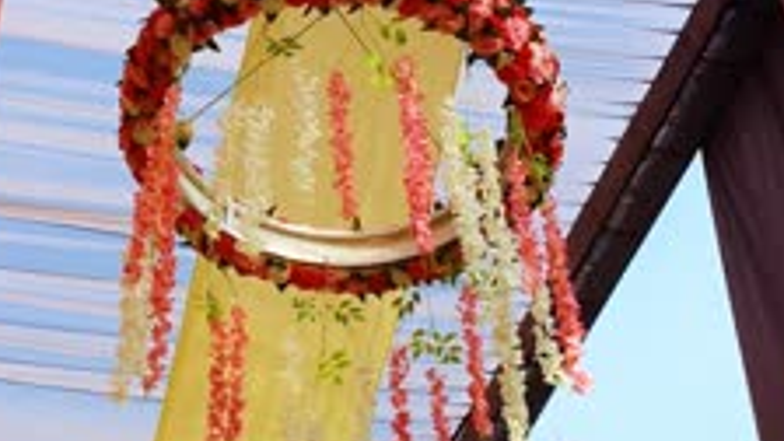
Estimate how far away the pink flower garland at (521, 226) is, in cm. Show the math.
Edges: (507, 140), (535, 291)
Physical size: about 29.2 cm
Size in the image = sqrt((535 - 507)^2 + (291 - 140)^2) = 154 px
Focal length: about 1650 px
Distance from the camera = focal length * physical size / size in the image = 1650 * 29.2 / 154 = 312.9 cm
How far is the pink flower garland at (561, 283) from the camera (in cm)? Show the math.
Edges: (548, 199), (579, 393)
Physical size: about 36.7 cm
Size in the image = sqrt((579 - 548)^2 + (393 - 199)^2) = 196 px
Distance from the camera = focal length * physical size / size in the image = 1650 * 36.7 / 196 = 309.0 cm
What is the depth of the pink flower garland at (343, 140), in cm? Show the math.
Edges: (337, 71), (347, 224)
Physical size: about 29.3 cm
Size in the image = sqrt((347 - 337)^2 + (224 - 71)^2) = 153 px
Distance from the camera = focal length * physical size / size in the image = 1650 * 29.3 / 153 = 316.0 cm
